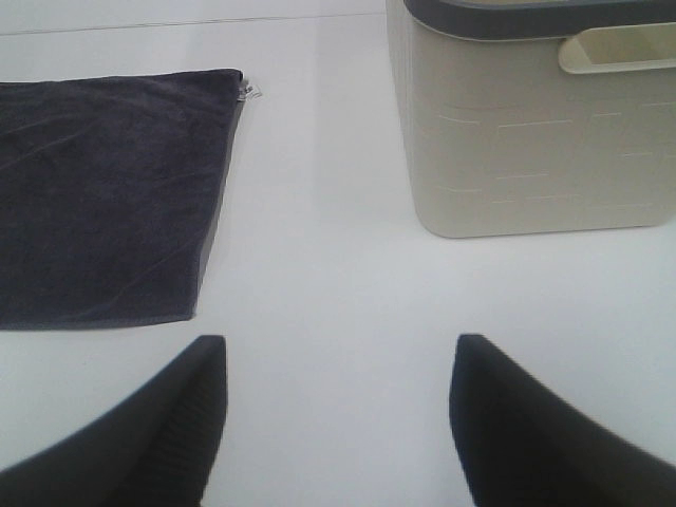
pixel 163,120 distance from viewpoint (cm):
49.0
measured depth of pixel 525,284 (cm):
36.2
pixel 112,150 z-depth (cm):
46.9
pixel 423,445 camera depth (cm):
29.8
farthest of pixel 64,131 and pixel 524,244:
pixel 64,131
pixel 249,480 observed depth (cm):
29.2
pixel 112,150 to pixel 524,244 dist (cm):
35.4
